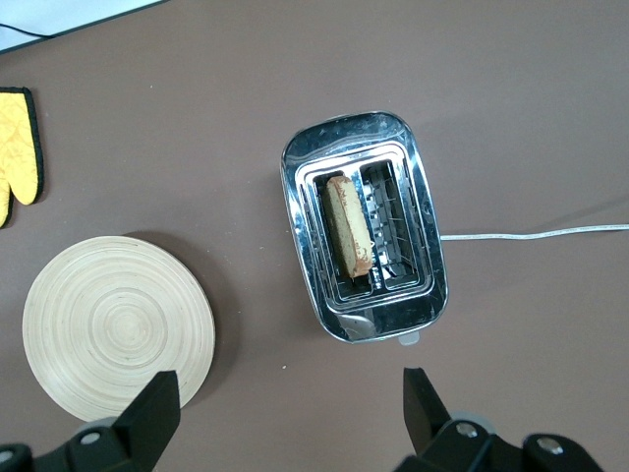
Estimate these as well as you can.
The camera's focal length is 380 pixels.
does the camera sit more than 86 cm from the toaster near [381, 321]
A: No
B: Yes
A
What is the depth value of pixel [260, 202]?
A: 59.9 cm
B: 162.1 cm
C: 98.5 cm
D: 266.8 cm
A
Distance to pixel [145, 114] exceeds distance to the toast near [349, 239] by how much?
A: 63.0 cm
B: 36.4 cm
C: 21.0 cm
C
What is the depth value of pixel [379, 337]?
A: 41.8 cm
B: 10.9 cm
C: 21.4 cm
A
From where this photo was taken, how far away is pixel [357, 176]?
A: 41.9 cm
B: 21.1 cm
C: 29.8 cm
A
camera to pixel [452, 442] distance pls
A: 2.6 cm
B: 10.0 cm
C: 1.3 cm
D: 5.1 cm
B
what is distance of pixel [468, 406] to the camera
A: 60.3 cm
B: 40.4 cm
A
